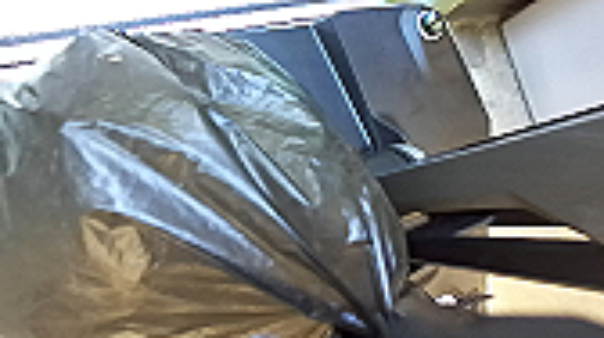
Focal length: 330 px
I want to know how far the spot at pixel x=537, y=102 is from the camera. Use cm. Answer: about 107.5 cm
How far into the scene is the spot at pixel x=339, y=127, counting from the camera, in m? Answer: about 0.502 m
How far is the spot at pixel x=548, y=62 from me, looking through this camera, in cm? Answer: about 111.8 cm
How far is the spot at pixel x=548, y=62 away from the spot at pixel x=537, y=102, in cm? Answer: about 16.6 cm
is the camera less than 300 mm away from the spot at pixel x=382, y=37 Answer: no
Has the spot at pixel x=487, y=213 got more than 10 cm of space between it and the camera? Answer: yes
